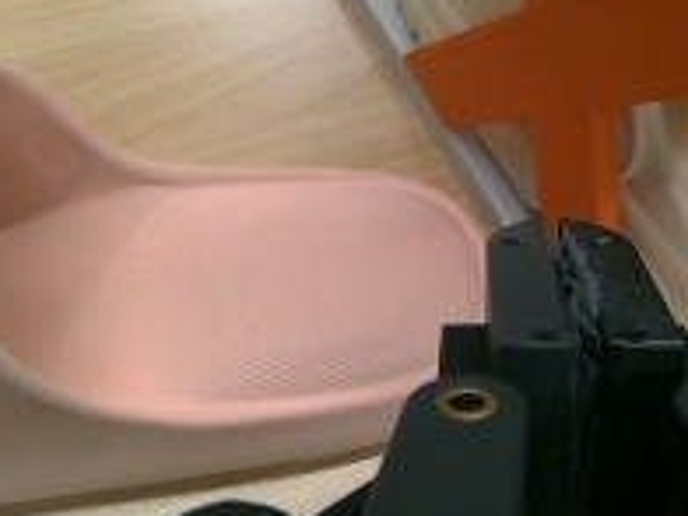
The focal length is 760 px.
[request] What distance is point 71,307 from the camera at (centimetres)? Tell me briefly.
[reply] Along the camera's viewing axis, point 71,307 is 23.9 cm out.
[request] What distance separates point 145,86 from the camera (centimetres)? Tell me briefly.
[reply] The estimated depth of point 145,86 from the camera is 29.3 cm.
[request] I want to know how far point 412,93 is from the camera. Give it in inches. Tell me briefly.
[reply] From where the picture was taken, point 412,93 is about 11.6 in away.
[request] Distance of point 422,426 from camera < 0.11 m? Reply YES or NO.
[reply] YES
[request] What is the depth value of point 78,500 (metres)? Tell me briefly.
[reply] The distance from the camera to point 78,500 is 0.221 m.
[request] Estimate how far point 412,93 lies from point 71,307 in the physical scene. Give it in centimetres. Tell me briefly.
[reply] The actual distance between point 71,307 and point 412,93 is close to 14.2 cm.
